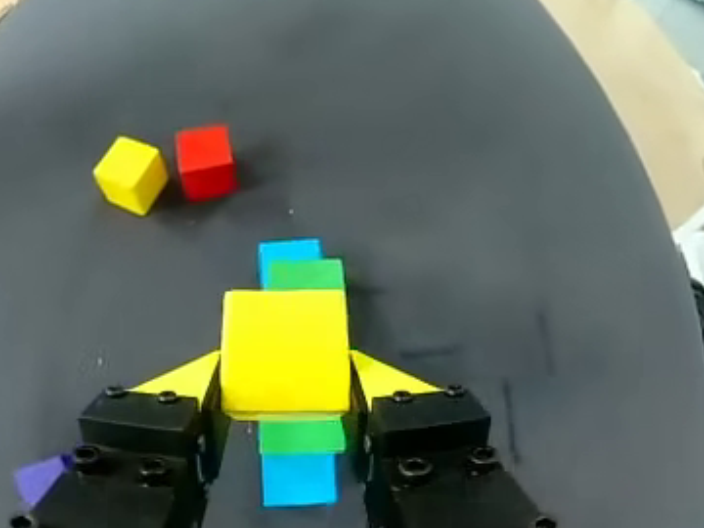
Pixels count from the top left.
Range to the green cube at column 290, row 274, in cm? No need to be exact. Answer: About 16 cm from the camera.
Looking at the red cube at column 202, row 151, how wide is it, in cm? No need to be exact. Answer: Best guess: 3 cm.
